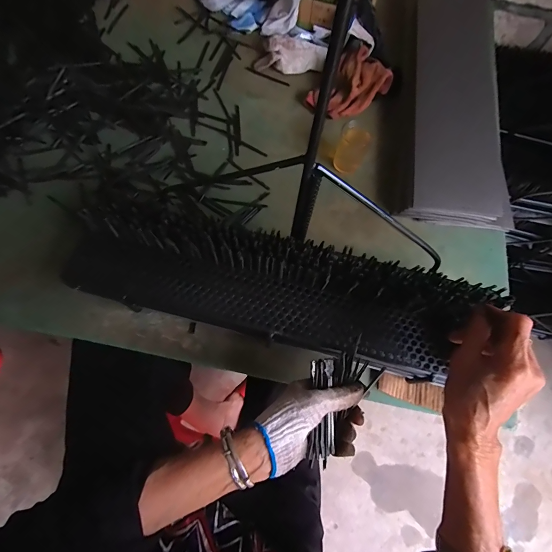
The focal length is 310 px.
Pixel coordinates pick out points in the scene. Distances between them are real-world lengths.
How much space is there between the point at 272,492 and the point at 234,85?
75.9cm

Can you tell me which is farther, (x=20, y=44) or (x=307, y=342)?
(x=20, y=44)

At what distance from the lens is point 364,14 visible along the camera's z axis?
616 mm

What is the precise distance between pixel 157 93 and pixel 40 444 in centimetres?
103.7

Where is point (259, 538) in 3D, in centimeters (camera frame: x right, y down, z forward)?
(-2.1, 32.3, 38.3)

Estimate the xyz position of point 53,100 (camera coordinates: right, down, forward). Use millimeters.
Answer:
(-441, -348, 619)

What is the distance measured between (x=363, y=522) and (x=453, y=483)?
0.824 metres

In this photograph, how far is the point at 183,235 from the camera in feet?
1.361

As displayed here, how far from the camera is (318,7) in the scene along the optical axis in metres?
0.669

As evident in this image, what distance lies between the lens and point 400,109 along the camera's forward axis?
649 mm

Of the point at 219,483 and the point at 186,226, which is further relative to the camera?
the point at 186,226

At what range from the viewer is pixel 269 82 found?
0.691 m

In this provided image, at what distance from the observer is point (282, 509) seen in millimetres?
421

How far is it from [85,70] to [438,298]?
2.595 feet

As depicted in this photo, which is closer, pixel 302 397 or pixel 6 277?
pixel 302 397

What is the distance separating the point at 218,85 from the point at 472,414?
73.3 centimetres

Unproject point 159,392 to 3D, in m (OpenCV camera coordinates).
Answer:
(-0.255, 0.255, 0.682)

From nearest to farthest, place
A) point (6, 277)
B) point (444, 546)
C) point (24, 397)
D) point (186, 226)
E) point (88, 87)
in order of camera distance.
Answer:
point (444, 546) < point (186, 226) < point (6, 277) < point (88, 87) < point (24, 397)

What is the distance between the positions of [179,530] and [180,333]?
0.811ft

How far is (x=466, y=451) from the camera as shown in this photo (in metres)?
0.294

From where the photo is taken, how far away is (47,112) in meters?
0.613

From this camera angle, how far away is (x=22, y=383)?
1.005 metres

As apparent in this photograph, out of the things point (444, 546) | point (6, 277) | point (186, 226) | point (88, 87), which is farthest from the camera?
point (88, 87)
